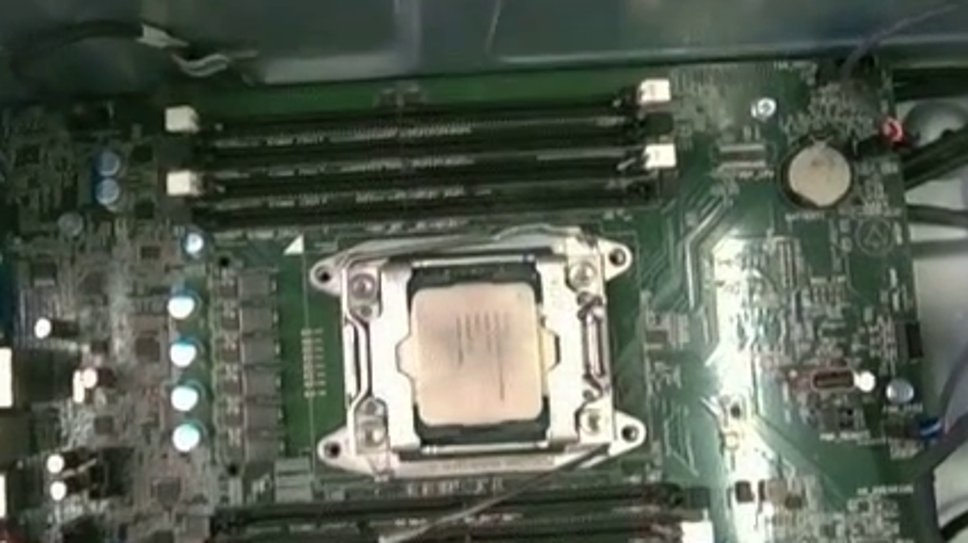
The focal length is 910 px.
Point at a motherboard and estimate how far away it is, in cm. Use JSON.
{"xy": [558, 343], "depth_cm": 28.3}
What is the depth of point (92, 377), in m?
0.28
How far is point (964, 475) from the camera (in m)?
0.30
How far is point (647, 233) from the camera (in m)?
0.29
